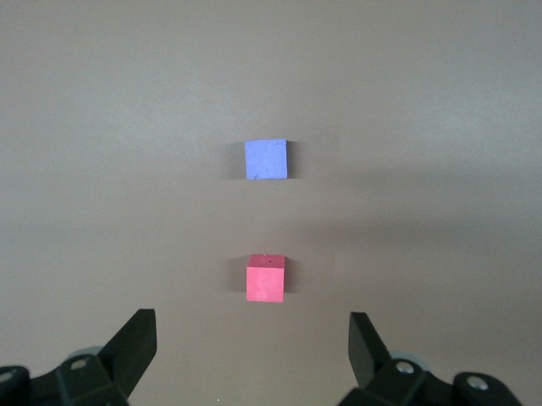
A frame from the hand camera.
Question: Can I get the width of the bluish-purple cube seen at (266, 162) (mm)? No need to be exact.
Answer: 61

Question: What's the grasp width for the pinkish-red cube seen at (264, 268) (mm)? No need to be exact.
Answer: 62

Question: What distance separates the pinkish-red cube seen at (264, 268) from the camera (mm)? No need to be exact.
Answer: 529

